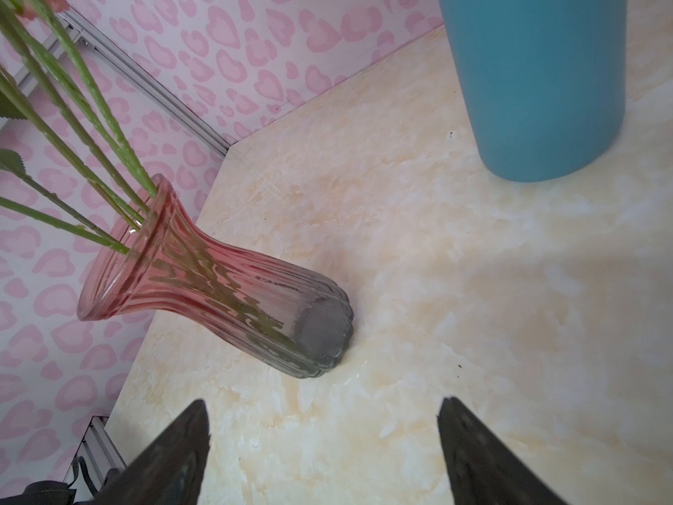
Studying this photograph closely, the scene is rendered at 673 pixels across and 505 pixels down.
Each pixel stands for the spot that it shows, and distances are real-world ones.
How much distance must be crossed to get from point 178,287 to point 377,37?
0.526 metres

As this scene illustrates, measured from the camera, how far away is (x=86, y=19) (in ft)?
1.987

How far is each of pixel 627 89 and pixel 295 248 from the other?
369mm

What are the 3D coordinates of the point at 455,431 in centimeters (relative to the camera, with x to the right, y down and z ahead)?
(3.4, 4.9, 8.4)

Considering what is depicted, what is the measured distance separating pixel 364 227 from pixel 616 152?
225mm

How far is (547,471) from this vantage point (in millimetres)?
178

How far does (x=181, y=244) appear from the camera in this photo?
0.175 meters

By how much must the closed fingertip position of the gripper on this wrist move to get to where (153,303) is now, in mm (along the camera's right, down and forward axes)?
(-110, -21, 79)

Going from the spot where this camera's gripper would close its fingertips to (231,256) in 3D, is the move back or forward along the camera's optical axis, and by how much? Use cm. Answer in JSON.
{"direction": "forward", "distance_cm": 12.2}

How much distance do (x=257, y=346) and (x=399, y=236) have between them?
18.3 cm

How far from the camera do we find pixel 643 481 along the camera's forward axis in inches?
6.17

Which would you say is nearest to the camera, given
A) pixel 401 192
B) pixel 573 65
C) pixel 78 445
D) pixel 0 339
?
pixel 573 65

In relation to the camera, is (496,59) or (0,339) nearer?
(496,59)

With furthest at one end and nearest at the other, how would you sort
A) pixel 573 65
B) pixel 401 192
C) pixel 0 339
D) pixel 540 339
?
1. pixel 0 339
2. pixel 401 192
3. pixel 540 339
4. pixel 573 65

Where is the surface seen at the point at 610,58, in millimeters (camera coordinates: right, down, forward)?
(165, -110, 181)

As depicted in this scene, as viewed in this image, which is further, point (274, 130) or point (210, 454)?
point (274, 130)

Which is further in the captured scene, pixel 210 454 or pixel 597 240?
pixel 210 454

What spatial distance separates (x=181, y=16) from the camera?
1.817 ft

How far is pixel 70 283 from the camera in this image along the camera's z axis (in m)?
0.595

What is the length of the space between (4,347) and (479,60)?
859mm

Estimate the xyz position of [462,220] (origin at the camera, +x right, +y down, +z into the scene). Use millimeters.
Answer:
(121, -28, 280)

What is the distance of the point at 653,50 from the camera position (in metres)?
0.244

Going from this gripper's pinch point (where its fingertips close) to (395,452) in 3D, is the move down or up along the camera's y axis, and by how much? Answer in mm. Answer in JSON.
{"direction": "down", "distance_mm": 100}

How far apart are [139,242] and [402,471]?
240 millimetres

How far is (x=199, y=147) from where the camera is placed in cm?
82.9

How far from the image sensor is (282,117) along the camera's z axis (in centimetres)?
65.9

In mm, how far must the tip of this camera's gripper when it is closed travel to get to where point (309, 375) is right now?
201
